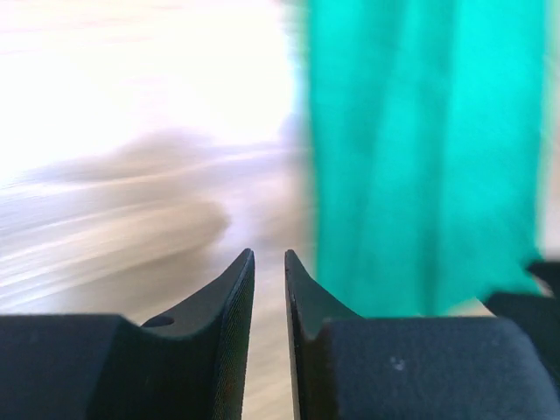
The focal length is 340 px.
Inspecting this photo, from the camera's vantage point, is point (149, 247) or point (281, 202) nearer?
point (149, 247)

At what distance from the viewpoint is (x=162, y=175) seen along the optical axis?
0.170 meters

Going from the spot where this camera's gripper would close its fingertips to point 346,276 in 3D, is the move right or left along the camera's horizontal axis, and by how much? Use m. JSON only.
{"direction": "right", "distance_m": 0.048}

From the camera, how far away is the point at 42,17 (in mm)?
141

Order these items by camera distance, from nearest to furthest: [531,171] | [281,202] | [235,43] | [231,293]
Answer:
1. [231,293]
2. [235,43]
3. [281,202]
4. [531,171]

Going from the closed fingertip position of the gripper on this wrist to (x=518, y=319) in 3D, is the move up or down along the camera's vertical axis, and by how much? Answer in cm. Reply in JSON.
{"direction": "down", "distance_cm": 3.4}

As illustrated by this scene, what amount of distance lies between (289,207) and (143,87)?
0.098m

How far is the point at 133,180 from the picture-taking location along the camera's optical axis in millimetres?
165

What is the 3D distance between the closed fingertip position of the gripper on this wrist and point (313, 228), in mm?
67

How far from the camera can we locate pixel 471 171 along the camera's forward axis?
0.258 m

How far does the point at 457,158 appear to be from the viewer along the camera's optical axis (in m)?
0.250

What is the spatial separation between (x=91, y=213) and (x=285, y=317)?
123 millimetres

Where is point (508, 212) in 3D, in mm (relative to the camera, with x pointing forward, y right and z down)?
(284, 190, -2)

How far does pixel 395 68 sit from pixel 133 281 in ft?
0.652

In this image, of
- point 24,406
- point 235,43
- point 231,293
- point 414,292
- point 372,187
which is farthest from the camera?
point 414,292

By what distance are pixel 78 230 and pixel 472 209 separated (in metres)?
0.266

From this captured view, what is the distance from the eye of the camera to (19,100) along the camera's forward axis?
5.60 inches

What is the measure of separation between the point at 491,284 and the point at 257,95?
25.0 cm

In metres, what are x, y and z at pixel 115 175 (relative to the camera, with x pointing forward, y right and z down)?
(0.161, -0.079, -0.018)

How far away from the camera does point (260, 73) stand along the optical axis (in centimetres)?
18.3

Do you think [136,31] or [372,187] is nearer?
[136,31]

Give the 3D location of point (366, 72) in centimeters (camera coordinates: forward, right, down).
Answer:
(20.7, 5.1, -8.6)

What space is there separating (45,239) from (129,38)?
3.88 inches

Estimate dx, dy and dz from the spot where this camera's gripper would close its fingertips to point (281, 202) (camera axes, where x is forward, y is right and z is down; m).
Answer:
(0.050, 0.006, -0.025)

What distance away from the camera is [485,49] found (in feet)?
0.810

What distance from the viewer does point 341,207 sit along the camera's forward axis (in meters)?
0.214

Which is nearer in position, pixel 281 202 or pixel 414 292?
pixel 281 202
